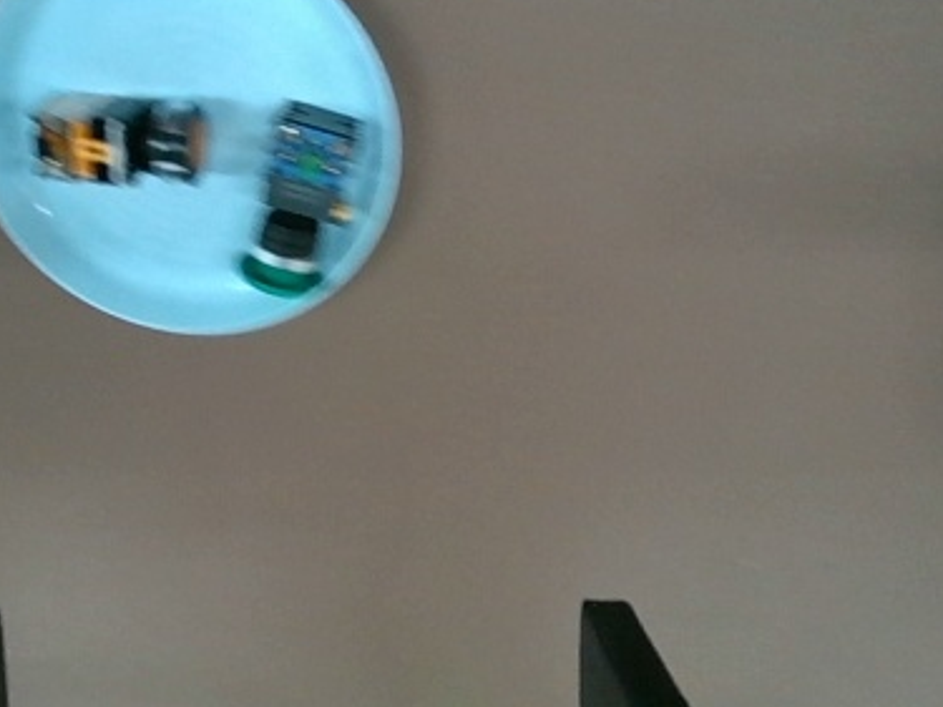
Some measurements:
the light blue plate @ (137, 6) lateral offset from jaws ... Left 8.2 centimeters
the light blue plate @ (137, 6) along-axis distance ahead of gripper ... 25.2 centimeters
